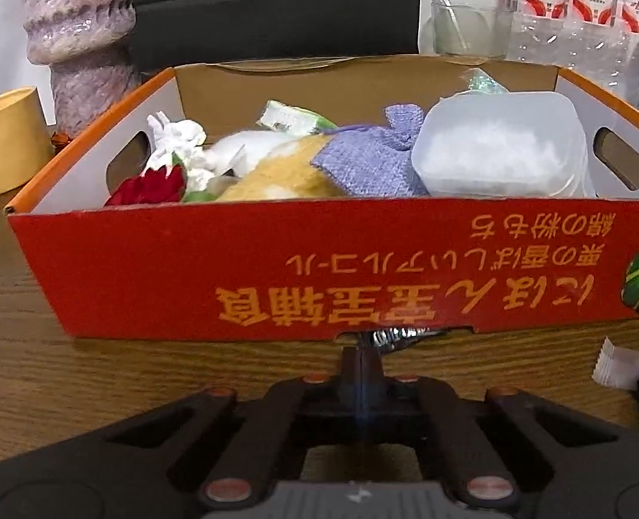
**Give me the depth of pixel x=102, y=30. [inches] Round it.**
14 inches.

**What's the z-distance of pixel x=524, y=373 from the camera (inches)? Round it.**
6 inches.

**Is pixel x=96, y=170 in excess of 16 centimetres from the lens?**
Yes.

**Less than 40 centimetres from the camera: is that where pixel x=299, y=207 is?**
Yes.

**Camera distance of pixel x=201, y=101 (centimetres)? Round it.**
32 centimetres.

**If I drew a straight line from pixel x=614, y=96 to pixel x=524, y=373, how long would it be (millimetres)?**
202 millimetres.

